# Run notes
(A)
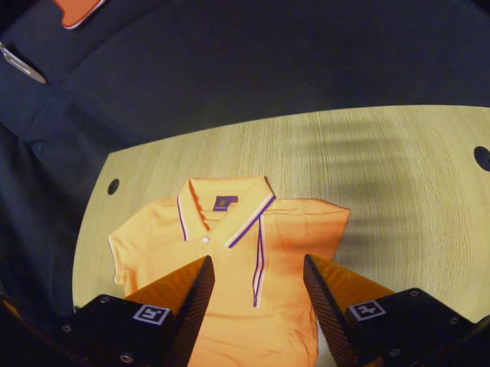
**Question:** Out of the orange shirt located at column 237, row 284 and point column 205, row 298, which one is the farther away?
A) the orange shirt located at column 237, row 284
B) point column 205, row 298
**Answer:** A)

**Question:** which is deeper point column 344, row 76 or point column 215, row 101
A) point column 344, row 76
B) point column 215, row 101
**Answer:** B)

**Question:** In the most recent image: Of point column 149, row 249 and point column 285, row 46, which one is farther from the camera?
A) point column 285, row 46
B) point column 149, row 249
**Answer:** B)

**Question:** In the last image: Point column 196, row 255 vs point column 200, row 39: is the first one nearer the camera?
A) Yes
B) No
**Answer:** B)

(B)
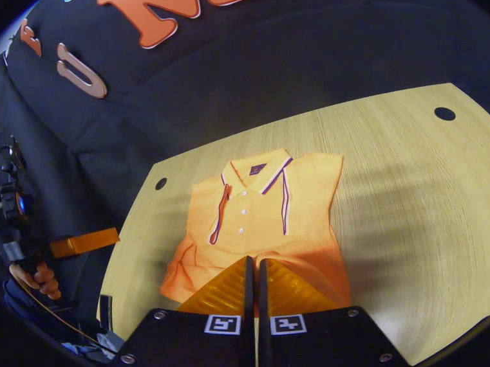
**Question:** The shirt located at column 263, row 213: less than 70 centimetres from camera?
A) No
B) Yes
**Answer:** B)

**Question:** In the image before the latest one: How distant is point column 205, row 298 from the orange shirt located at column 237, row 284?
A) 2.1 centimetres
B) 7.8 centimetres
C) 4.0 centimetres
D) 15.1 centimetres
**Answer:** D)

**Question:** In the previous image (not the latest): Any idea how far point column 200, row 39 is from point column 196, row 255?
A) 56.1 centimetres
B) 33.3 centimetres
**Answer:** B)

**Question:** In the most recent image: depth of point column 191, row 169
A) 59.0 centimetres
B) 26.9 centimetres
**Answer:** A)

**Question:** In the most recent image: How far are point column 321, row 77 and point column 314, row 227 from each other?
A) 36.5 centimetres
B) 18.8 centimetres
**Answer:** A)

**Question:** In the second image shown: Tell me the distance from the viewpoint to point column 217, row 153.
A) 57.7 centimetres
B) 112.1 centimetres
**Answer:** A)

